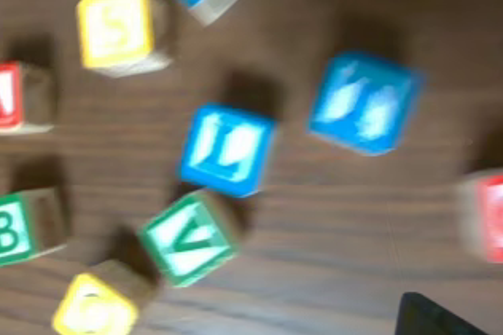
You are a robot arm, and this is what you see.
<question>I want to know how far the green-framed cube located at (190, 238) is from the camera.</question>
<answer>20.9cm.</answer>
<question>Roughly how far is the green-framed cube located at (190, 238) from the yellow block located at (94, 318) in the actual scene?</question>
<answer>5.6cm.</answer>
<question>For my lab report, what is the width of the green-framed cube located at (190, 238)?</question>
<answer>3.7cm.</answer>
